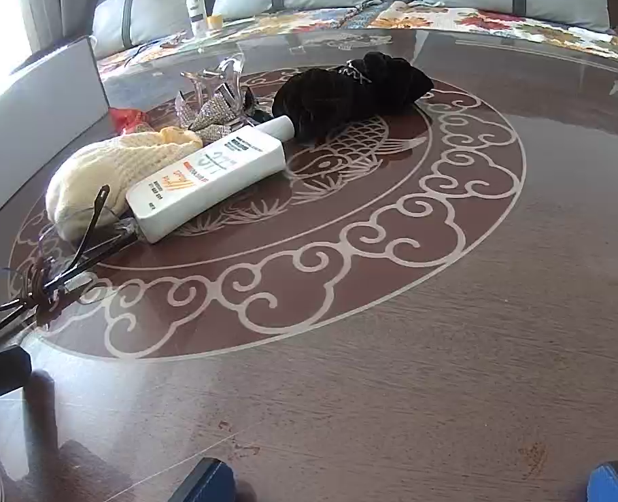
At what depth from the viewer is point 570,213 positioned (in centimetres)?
17.2

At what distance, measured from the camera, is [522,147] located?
0.22 meters

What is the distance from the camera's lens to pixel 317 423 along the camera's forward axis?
0.391 ft

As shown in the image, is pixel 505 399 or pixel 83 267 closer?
pixel 505 399

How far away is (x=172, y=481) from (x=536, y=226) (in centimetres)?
17.7

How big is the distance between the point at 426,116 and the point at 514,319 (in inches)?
6.89

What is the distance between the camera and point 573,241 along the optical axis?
15.8 cm

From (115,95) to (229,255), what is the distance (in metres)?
0.45

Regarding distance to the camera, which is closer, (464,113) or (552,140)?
(552,140)

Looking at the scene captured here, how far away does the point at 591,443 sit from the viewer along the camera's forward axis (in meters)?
0.09

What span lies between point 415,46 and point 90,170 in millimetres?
355

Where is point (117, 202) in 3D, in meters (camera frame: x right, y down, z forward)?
(-0.106, -0.031, 0.215)

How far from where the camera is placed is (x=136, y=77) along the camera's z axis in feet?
1.81

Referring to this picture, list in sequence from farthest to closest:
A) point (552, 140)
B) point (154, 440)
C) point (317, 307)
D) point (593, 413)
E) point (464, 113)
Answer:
point (464, 113), point (552, 140), point (317, 307), point (154, 440), point (593, 413)

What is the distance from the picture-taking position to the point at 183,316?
0.540 ft

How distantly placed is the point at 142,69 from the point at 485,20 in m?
0.76

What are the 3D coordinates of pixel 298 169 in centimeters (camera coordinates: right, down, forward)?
(-0.7, -4.5, 23.2)

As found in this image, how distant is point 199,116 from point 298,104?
0.07 metres

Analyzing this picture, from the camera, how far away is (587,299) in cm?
13.4

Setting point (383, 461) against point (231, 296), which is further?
point (231, 296)

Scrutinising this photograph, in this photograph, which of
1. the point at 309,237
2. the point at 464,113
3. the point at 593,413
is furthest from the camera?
the point at 464,113

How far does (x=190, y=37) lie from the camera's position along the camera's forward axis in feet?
3.69

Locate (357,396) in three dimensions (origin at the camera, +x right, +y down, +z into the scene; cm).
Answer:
(1.4, 4.5, 12.3)
